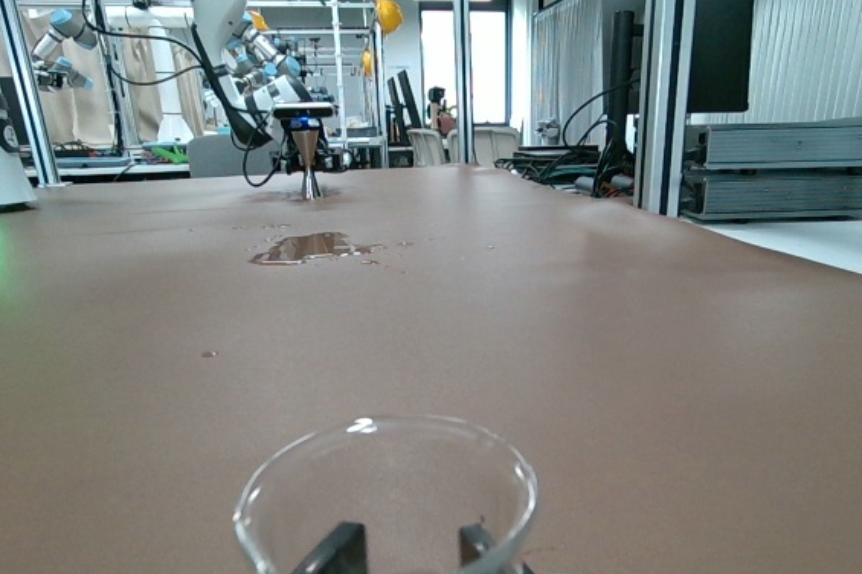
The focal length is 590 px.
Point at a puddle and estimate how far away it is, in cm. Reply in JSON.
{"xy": [290, 251], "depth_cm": 61.0}
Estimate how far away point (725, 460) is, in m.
0.214
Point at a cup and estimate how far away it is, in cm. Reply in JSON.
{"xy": [382, 528], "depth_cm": 16.3}
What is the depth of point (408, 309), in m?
0.404
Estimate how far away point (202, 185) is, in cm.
141.8
